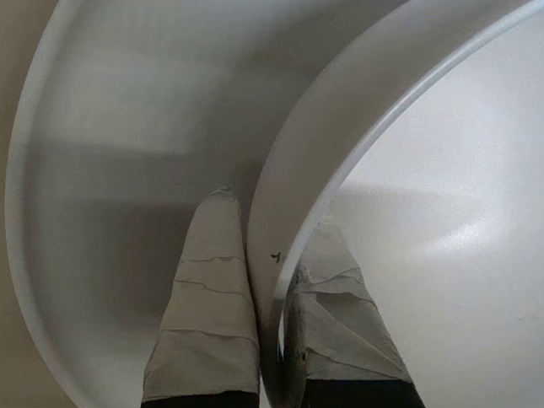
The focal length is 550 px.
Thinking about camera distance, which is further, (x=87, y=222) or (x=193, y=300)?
(x=87, y=222)

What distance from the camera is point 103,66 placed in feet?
0.429

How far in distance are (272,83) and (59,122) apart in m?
0.056

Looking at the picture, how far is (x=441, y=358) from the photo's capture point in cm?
19.8

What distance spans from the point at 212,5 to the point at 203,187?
50 millimetres

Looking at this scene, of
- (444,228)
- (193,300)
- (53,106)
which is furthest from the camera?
(444,228)

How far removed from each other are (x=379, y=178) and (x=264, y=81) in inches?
1.79

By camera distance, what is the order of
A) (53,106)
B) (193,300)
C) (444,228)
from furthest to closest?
1. (444,228)
2. (53,106)
3. (193,300)

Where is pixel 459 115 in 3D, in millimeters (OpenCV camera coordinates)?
(51, -24, 160)

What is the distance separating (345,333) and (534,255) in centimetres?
11.8

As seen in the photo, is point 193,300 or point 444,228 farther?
point 444,228

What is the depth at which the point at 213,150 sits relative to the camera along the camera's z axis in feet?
0.506

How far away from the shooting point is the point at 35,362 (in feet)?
0.582

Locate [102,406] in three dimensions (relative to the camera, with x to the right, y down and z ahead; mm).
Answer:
(-56, 67, 172)

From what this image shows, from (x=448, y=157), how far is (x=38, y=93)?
0.115 meters

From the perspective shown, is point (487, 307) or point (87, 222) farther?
point (487, 307)

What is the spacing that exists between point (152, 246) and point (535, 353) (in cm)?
14.0

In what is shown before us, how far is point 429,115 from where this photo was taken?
0.518ft

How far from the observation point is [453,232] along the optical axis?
0.182 metres

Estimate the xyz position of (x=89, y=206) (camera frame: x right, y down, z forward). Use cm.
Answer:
(-5.1, 0.1, 14.9)

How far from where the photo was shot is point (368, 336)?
0.095 metres

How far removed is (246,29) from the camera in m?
0.138

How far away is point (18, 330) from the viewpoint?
0.170 metres
